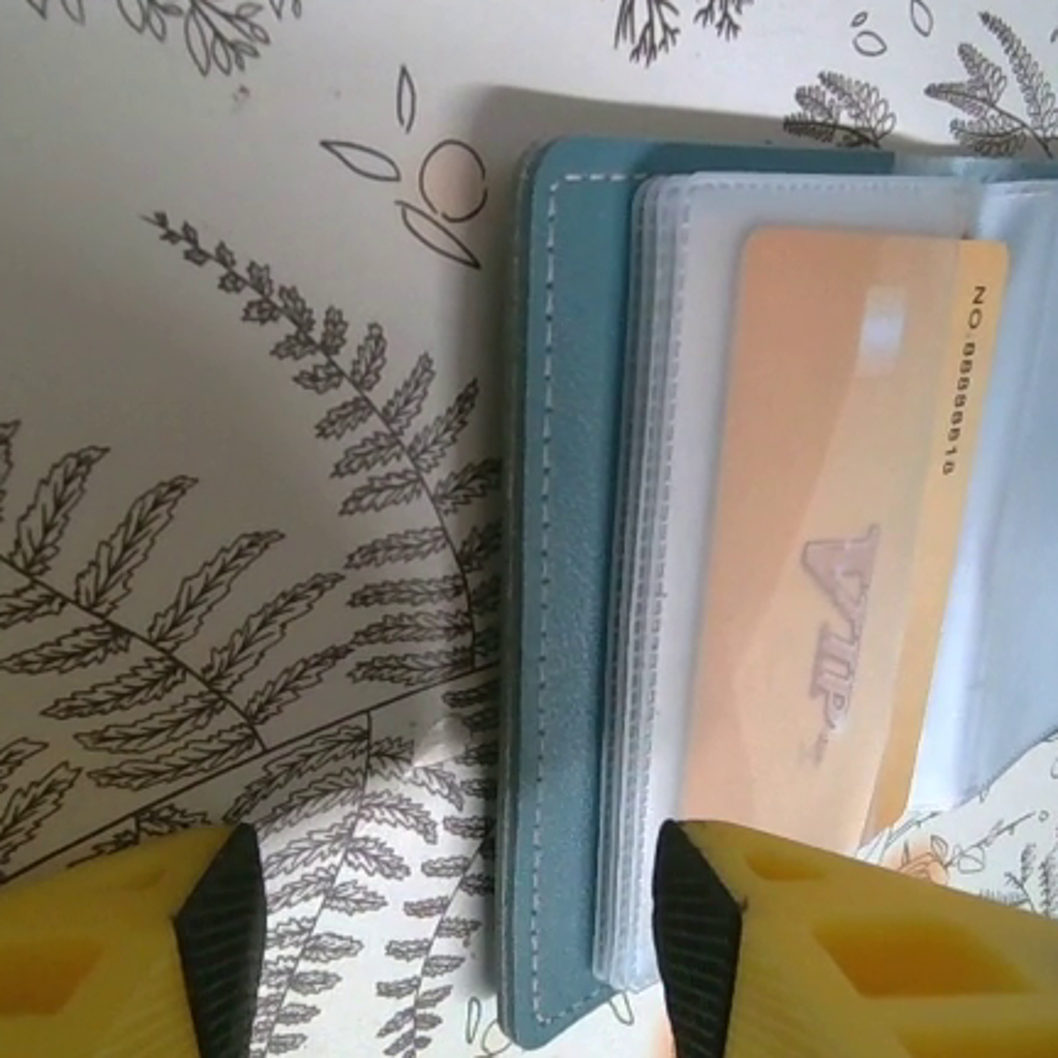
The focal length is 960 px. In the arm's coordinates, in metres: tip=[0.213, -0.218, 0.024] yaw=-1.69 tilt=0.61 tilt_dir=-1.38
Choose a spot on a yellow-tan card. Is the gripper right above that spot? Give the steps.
Yellow-tan card: at (860, 361)
Spot straight below the gripper: (395, 806)
Gap right in the image ≈ 0.057 m
Gap up in the image ≈ 0.045 m
Image right, in the arm's axes = (cos(yaw), sin(yaw)) = (cos(-1.69), sin(-1.69)) = (-0.119, -0.993)
Image up, in the arm's axes = (-sin(yaw), cos(yaw)) = (0.993, -0.119)
Move = gap right × image right + gap up × image up = 0.057 × (-0.119, -0.993) + 0.045 × (0.993, -0.119) = (0.038, -0.062) m
New position = tip + move = (0.213, -0.218) + (0.038, -0.062) = (0.251, -0.280) m
Length of the move = √(0.038² + (-0.062)²) = 0.073 m
Lined up (within 0.02 m)? 0.073 ≥ 0.02, so no
